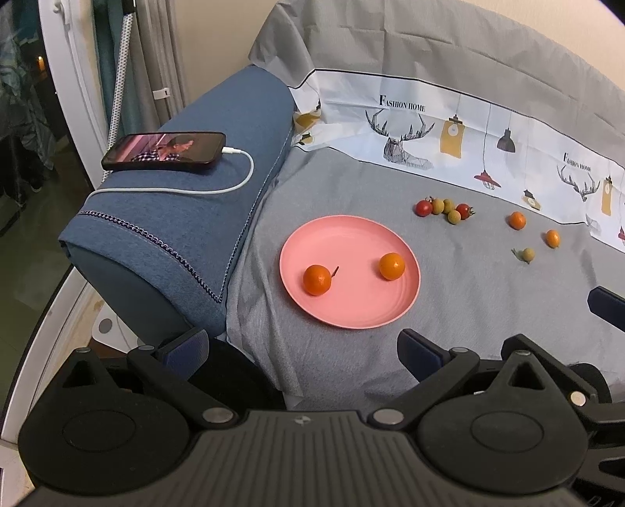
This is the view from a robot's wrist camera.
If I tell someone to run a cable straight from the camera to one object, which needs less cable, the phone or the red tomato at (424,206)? the phone
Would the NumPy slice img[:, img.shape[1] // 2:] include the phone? no
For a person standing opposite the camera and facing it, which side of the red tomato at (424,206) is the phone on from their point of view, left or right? right
